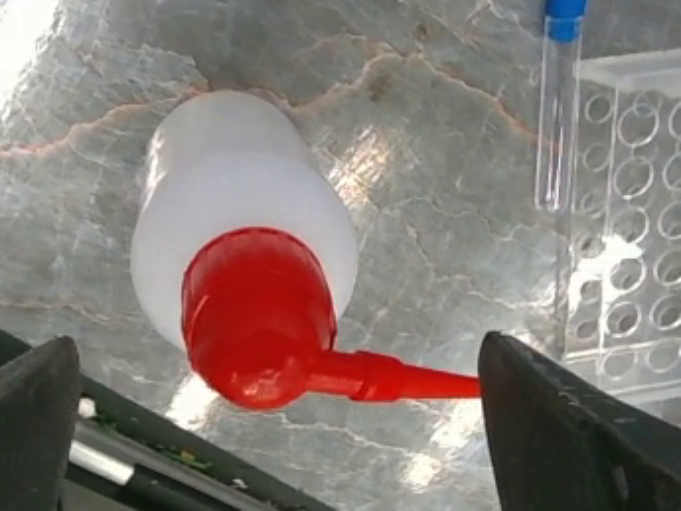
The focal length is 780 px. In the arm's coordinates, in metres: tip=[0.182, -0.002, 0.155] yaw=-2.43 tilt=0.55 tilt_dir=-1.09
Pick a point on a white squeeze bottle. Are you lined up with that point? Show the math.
White squeeze bottle: pixel (245, 239)
Spot straight below the gripper: (276, 356)
Gap right in the image ≈ -0.003 m
Gap up in the image ≈ 0.015 m
Image right, in the arm's axes = (cos(yaw), sin(yaw)) = (cos(-2.43), sin(-2.43)) = (-0.757, -0.653)
Image up, in the arm's axes = (-sin(yaw), cos(yaw)) = (0.653, -0.757)
Move = gap right * image right + gap up * image up = -0.003 * (-0.757, -0.653) + 0.015 * (0.653, -0.757) = (0.012, -0.009) m
Target = tip + move = (0.182, -0.002) + (0.012, -0.009) = (0.194, -0.011) m
Distance to move = sqrt(0.012^2 + (-0.009)^2) = 0.015 m
Lined up (within 0.02 m)? 0.015 < 0.02, so yes
